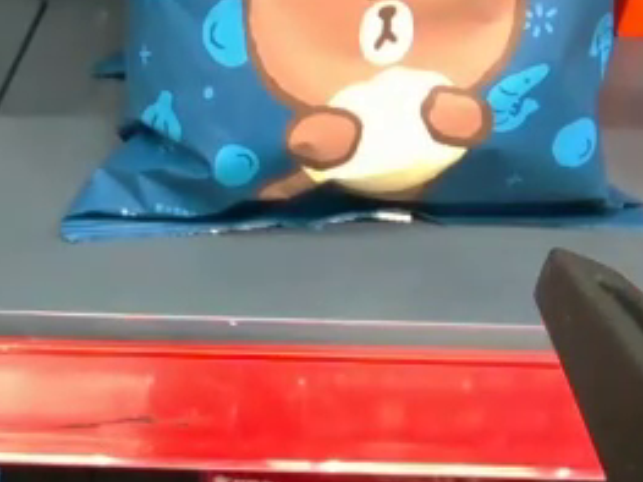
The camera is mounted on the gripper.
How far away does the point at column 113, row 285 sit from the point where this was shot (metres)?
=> approx. 0.250 metres
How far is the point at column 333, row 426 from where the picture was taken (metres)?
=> approx. 0.246 metres
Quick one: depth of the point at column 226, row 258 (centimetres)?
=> approx. 26.6 centimetres
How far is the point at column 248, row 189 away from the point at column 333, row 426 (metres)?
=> approx. 0.080 metres
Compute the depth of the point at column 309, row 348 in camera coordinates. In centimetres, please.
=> approx. 24.1 centimetres
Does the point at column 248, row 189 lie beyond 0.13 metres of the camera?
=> yes
